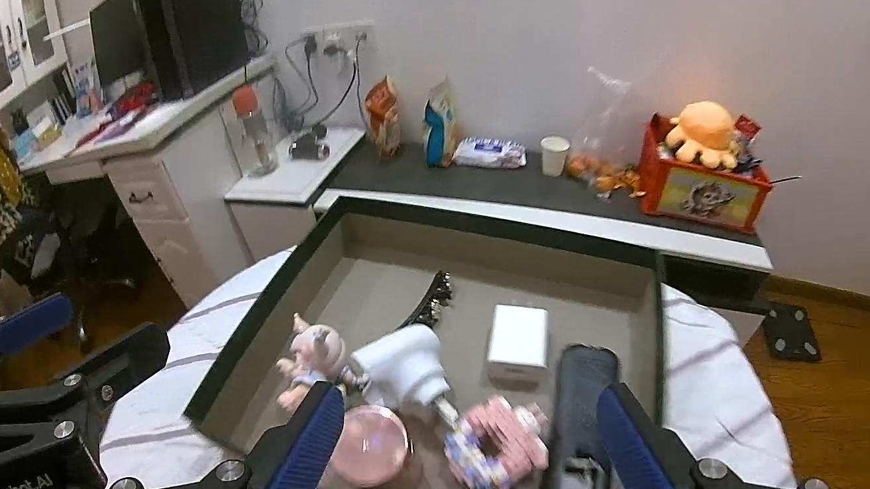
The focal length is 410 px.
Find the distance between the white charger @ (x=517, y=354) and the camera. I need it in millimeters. 272 millimeters
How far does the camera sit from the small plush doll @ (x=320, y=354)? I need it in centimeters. 25 centimeters
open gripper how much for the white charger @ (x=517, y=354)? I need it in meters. 0.04 meters
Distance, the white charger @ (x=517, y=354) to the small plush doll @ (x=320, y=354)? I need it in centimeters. 13 centimeters
